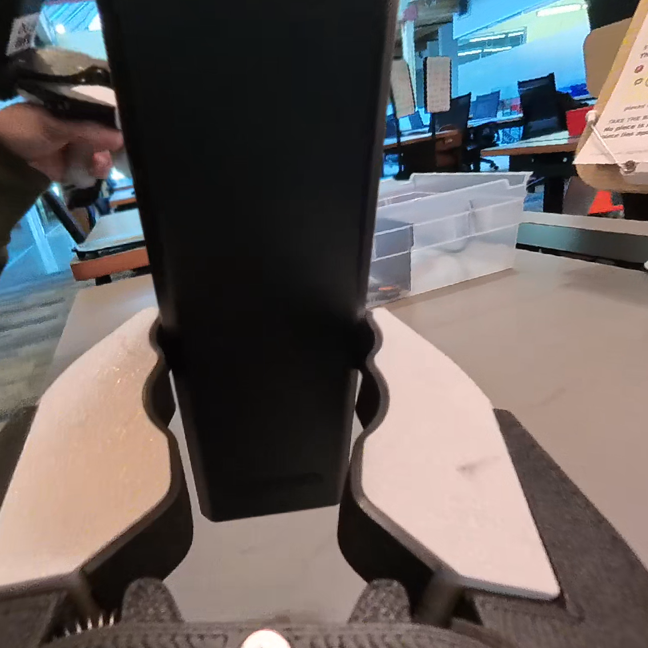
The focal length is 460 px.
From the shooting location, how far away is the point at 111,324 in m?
0.561

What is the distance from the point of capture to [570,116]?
2.195 meters

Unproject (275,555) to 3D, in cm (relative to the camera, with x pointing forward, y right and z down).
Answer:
(20.7, -2.5, 10.7)

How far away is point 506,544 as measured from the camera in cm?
6.9

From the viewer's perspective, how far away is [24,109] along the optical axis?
0.347m

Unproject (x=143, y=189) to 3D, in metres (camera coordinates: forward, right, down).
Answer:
(0.085, -0.035, -0.025)

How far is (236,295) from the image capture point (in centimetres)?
10.0

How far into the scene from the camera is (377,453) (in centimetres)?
8.2

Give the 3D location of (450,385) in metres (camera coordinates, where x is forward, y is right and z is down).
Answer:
(0.101, 0.025, 0.013)

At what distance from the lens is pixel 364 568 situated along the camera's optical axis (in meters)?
0.076

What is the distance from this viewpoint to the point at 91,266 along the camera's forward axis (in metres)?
0.775

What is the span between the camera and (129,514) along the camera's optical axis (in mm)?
65
